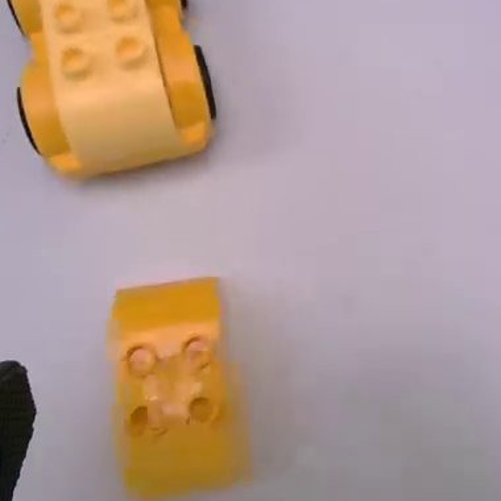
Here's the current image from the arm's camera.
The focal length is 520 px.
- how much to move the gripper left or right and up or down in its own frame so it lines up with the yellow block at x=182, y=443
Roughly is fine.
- The gripper should go 3cm to the left and 5cm down.
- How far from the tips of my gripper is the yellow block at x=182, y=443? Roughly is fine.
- My estimate: 6cm.
